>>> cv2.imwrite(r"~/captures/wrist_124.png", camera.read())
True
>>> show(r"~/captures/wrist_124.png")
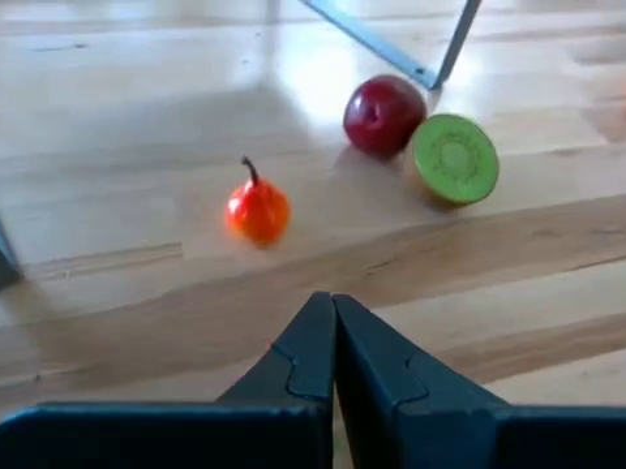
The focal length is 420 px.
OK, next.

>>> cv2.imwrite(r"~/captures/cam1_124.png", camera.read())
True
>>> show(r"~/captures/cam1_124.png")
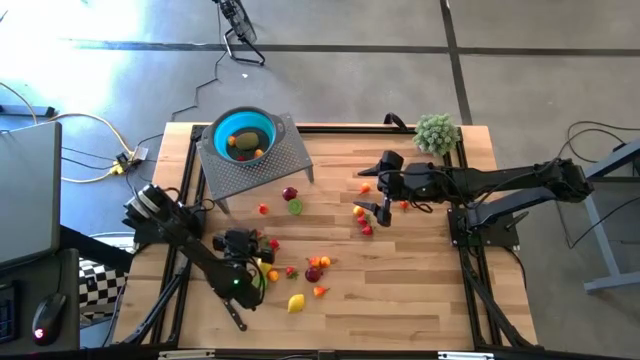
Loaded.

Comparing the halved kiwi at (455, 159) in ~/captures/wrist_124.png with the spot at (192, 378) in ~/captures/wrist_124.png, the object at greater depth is the halved kiwi at (455, 159) in ~/captures/wrist_124.png.
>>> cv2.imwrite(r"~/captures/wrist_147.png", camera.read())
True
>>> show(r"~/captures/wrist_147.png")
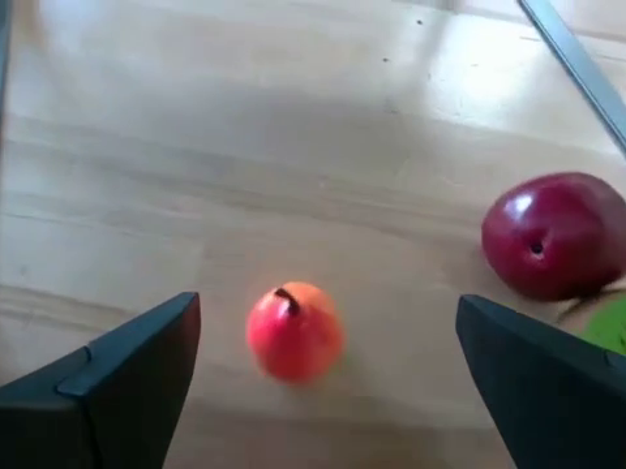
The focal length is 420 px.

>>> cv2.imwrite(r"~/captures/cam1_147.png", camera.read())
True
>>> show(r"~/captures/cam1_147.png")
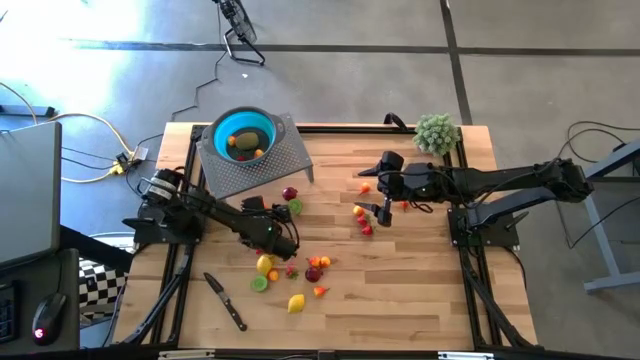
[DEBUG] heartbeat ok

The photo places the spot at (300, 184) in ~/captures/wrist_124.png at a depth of 24.5cm.
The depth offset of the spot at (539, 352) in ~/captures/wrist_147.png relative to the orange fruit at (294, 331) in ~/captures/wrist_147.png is -5.2cm.
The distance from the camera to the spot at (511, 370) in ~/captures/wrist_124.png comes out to 19.7cm.
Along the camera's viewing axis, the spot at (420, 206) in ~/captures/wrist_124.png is 24.8cm out.
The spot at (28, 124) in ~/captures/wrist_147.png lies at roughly 17.9cm from the camera.
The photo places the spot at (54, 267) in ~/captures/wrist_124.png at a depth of 19.2cm.
